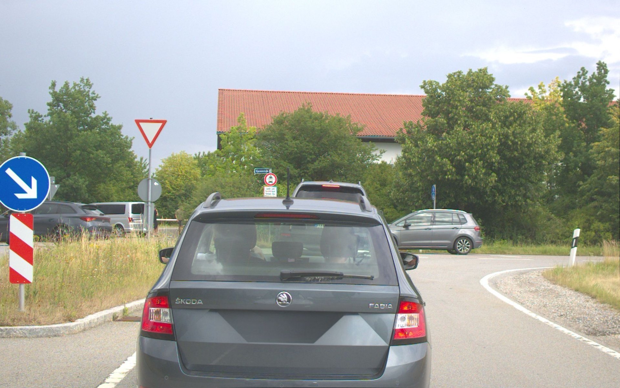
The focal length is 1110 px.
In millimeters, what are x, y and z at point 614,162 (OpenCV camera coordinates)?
(14341, -1274, 51701)

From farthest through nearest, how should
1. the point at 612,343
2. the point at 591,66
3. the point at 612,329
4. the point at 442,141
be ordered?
the point at 591,66 → the point at 442,141 → the point at 612,329 → the point at 612,343

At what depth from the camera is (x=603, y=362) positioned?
10.6 m

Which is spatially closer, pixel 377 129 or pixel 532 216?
pixel 532 216

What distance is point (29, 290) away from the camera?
14.1m

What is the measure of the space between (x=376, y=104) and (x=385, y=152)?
8876 millimetres

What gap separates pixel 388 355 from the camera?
17.9ft

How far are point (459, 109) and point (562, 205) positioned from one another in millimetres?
10366

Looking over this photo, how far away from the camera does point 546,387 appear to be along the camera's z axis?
8.98m

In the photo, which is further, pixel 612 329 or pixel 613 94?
pixel 613 94

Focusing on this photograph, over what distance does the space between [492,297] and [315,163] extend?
3970 cm

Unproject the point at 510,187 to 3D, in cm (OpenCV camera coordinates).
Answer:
(924, -13, 5046)

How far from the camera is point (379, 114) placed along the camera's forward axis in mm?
72651

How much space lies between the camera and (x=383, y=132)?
2634 inches

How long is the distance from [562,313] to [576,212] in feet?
139

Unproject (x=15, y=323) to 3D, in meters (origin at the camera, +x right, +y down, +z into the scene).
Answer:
(-3.02, 1.37, 11.43)

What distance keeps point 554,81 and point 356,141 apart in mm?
14118

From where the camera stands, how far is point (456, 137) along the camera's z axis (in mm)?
49249

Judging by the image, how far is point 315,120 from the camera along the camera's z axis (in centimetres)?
5686

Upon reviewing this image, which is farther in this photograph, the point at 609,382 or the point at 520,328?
the point at 520,328

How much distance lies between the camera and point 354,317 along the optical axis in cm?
543

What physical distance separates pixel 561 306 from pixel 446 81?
1385 inches

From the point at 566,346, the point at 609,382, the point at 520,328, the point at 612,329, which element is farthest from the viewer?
the point at 612,329
